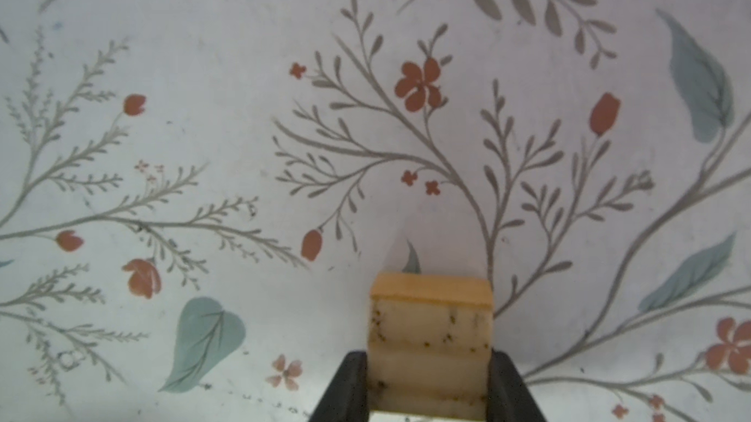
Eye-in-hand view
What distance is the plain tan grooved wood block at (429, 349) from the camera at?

I'd say 0.088 m.

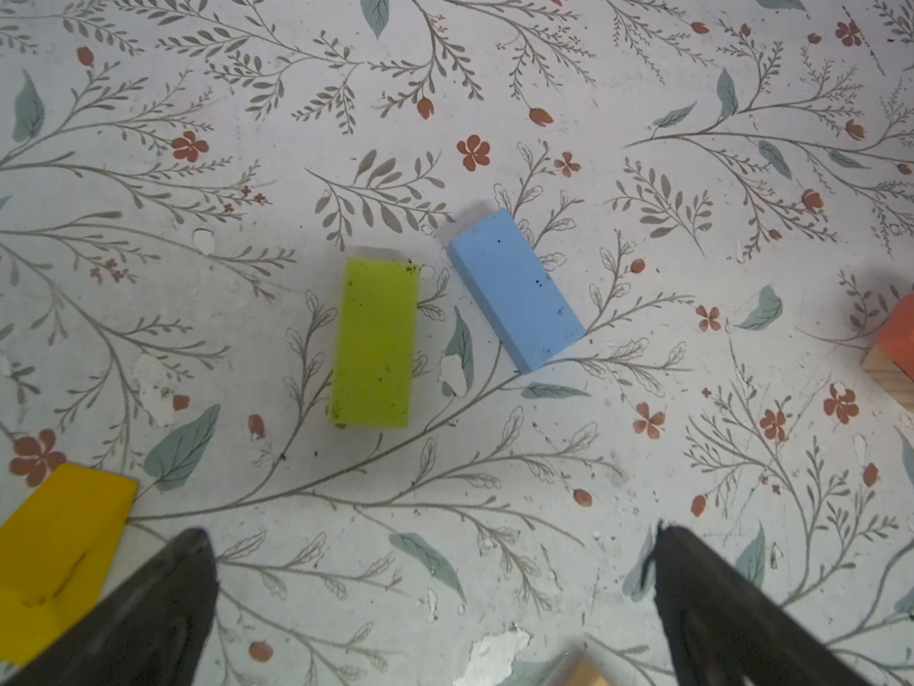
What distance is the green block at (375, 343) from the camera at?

I'd say 0.180 m.

